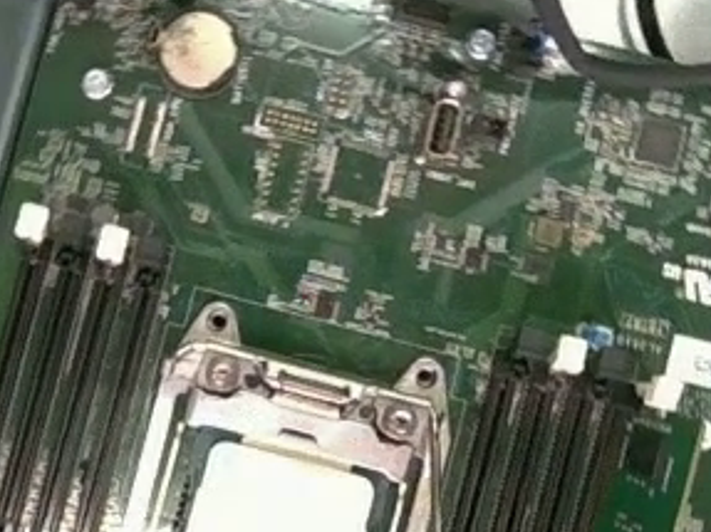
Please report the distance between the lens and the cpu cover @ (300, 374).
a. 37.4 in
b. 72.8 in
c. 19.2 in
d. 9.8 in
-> d. 9.8 in
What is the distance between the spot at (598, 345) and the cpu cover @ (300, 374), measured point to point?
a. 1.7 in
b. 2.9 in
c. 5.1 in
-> b. 2.9 in
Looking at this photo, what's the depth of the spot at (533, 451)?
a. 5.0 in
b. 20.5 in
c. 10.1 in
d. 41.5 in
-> c. 10.1 in
